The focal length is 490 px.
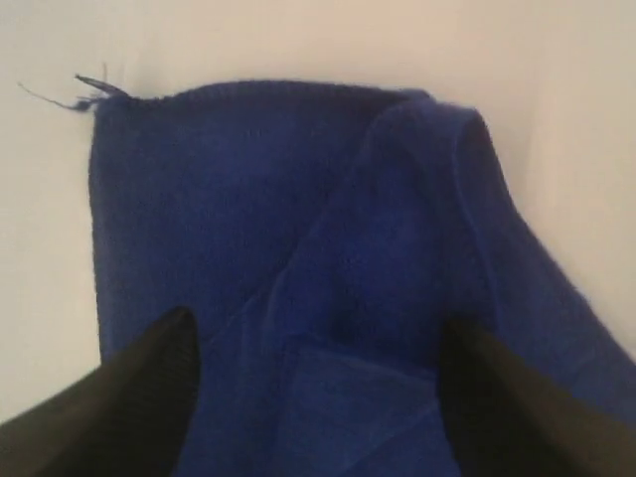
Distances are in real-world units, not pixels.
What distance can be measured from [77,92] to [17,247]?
7.6 centimetres

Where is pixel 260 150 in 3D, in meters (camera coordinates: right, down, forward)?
(-0.023, -0.028, 0.204)

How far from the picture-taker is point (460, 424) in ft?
0.335

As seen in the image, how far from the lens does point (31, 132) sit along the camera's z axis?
0.746 ft

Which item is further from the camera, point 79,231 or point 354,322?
point 79,231

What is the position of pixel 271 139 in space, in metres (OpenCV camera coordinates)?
(-0.019, -0.032, 0.203)

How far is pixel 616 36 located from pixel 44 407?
0.717 ft

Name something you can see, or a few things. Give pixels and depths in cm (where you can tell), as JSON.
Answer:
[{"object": "thread tag", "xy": [102, 86]}, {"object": "towel", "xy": [299, 220], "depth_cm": 19.9}]

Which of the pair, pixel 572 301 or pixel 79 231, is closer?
pixel 572 301

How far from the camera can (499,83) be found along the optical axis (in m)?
0.196

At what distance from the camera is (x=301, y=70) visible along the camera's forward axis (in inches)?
8.25

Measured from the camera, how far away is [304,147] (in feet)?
0.658

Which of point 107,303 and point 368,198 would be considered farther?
point 107,303

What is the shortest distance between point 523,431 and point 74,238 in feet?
0.670

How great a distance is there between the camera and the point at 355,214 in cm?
18.0

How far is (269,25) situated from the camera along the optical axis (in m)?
0.213

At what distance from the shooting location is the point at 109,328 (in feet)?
0.695

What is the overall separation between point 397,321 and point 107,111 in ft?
0.509
